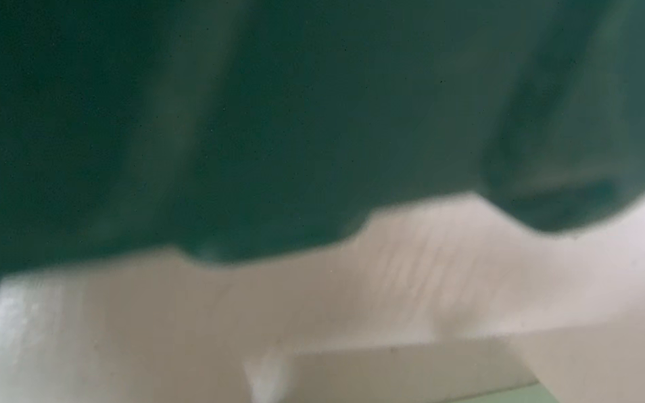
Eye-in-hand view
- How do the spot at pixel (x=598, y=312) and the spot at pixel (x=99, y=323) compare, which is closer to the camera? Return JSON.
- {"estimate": "spot at pixel (x=99, y=323)"}
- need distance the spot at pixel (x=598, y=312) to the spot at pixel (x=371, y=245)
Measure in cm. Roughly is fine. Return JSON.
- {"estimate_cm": 8}
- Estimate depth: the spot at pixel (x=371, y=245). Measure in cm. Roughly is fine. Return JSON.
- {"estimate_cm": 9}
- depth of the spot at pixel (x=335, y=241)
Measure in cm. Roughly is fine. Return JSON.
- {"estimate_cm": 9}
